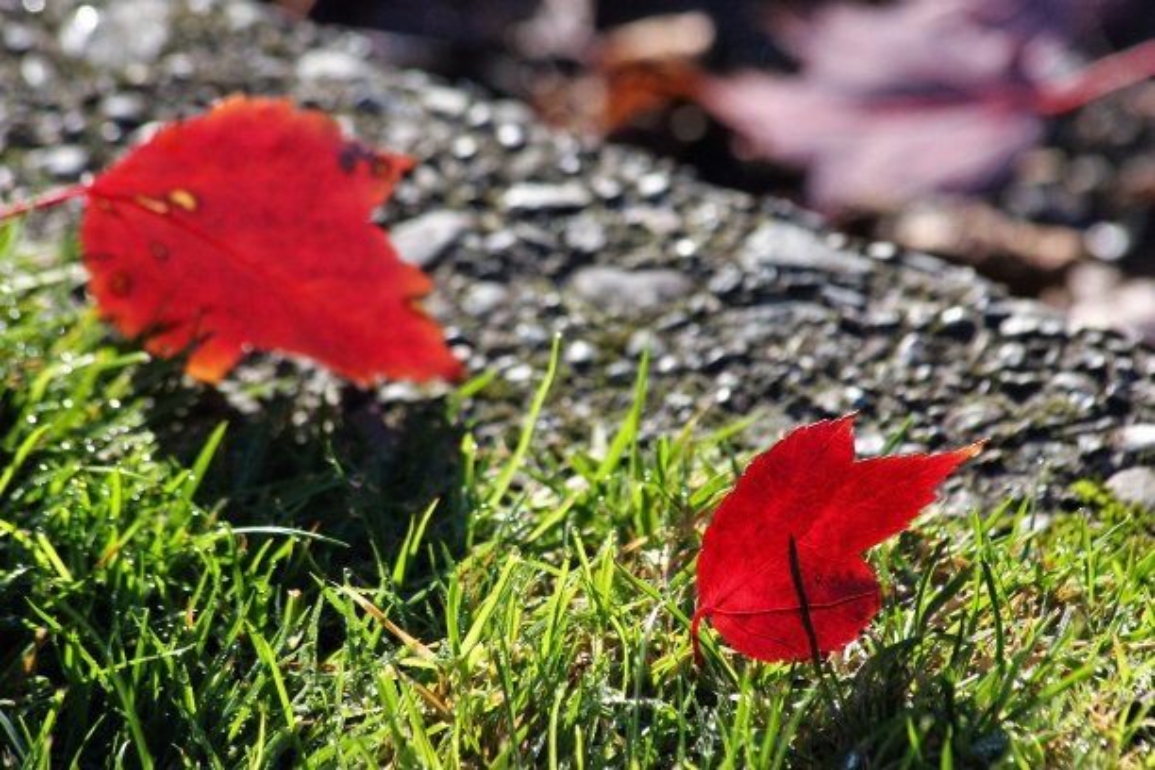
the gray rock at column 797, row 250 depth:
31 centimetres
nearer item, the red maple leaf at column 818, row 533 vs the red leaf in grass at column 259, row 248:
the red maple leaf
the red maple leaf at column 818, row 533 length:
4 centimetres
